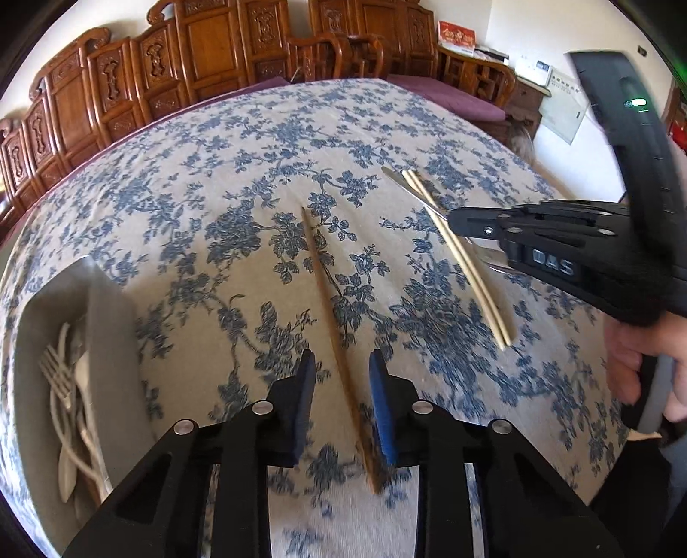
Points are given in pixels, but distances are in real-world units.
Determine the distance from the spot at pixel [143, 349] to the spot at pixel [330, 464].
~14.6 centimetres
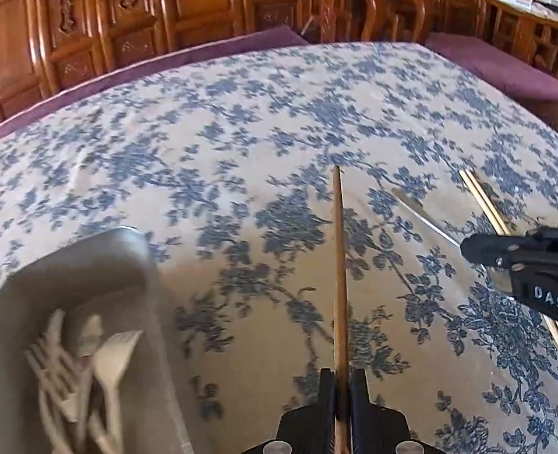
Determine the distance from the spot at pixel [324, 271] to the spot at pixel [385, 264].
~4.4 centimetres
